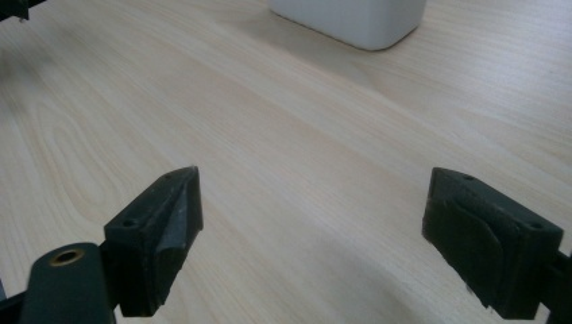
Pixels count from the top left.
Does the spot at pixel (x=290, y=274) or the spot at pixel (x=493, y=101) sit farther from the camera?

the spot at pixel (x=493, y=101)

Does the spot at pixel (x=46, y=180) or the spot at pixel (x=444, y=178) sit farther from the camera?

the spot at pixel (x=46, y=180)

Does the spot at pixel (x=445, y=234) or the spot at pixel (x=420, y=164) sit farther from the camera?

the spot at pixel (x=420, y=164)

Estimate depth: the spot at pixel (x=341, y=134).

18.8 centimeters

